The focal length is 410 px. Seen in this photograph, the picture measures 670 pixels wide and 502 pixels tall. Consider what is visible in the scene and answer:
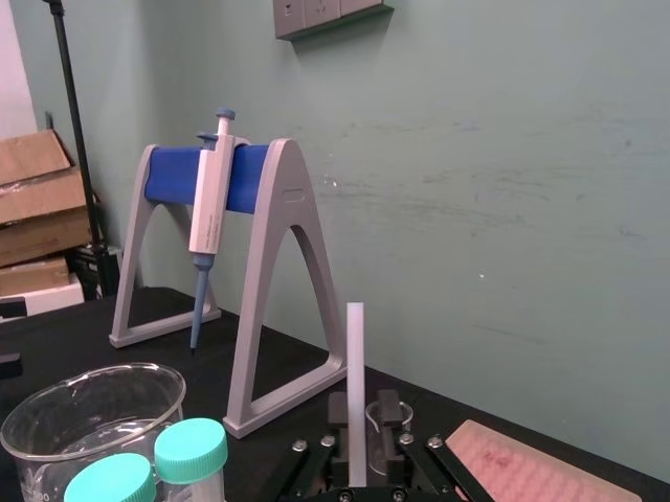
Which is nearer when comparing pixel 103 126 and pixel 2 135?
pixel 103 126

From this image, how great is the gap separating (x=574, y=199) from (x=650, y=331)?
19.6 cm

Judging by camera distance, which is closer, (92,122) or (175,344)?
(175,344)

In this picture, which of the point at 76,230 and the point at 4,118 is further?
the point at 4,118

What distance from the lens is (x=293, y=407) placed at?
43.6 cm

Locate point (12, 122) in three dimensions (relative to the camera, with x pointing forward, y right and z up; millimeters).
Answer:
(2302, -1842, 761)

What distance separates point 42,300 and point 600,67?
1.85m

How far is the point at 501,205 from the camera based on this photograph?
62.9cm

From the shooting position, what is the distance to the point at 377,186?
77.9cm

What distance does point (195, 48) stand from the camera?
3.575 ft

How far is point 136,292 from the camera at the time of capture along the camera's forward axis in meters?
0.81

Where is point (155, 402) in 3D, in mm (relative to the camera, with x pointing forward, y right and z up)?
(280, -125, -99)

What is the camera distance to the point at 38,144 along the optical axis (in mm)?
1595

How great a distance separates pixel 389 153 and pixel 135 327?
510 mm

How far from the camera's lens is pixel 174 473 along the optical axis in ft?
0.63

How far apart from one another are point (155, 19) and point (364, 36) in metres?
0.81

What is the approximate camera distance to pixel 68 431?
0.868 feet

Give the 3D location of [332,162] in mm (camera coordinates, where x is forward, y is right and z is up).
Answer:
(845, -14, 195)

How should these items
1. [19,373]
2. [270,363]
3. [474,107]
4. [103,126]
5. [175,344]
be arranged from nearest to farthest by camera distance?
1. [19,373]
2. [270,363]
3. [175,344]
4. [474,107]
5. [103,126]

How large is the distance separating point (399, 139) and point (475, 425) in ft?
1.74

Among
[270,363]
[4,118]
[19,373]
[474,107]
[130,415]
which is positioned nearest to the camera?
[130,415]

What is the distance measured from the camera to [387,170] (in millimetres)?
758

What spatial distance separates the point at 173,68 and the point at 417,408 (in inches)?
46.37
